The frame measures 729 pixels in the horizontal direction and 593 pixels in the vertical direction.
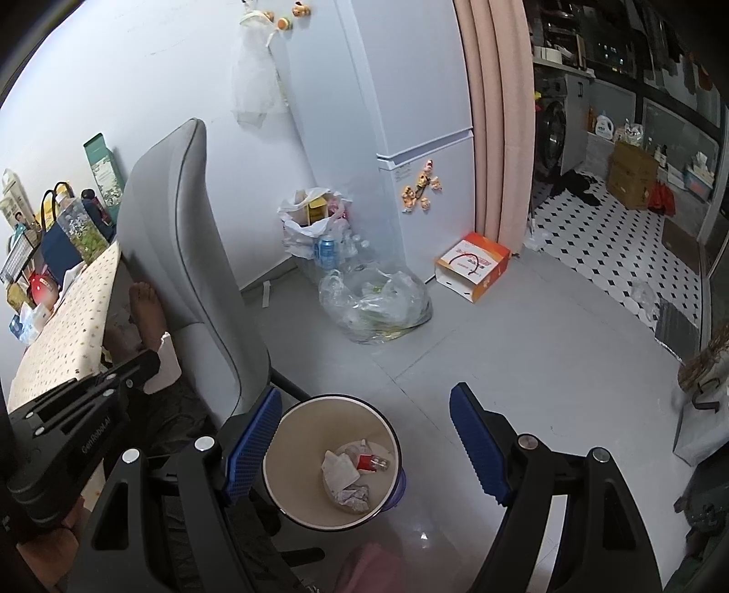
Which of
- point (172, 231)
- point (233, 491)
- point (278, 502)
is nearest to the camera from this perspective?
point (233, 491)

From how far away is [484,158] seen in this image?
87.9 centimetres

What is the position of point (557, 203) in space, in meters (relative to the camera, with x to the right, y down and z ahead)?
(1.234, -0.698, 1.375)

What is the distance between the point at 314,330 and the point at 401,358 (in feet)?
1.223

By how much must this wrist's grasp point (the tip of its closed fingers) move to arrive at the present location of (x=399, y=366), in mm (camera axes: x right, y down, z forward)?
(120, 144, 810)

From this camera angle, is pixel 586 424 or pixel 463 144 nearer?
pixel 586 424

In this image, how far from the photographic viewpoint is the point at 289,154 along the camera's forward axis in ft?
3.369

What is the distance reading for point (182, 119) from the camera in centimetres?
67.1

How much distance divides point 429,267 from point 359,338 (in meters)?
0.400

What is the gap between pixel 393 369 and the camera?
937 mm

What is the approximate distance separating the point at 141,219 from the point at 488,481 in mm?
754

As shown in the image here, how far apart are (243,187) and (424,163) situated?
0.730 meters

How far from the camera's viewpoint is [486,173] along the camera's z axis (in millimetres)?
917

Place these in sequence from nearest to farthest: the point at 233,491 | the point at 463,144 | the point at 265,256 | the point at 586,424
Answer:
the point at 233,491 → the point at 586,424 → the point at 463,144 → the point at 265,256

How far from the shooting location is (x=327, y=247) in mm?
954

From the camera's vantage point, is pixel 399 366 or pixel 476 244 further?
pixel 476 244

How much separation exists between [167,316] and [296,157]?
0.841m

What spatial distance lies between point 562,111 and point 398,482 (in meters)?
1.921

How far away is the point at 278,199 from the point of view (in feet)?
3.717

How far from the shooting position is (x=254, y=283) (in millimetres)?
1320

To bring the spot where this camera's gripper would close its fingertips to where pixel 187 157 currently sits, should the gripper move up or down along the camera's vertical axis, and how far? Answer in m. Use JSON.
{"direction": "up", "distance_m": 0.258}

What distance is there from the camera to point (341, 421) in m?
0.543

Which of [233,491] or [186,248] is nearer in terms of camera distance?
[233,491]

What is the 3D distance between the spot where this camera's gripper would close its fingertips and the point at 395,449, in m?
0.319

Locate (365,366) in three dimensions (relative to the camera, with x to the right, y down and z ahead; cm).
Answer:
(0.3, 18.6, 96.6)

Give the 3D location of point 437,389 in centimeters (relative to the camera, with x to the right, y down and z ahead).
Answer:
(23.6, 24.6, 85.7)

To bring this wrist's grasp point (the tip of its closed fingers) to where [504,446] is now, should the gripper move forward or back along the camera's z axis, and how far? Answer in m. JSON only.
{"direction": "back", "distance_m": 0.056}
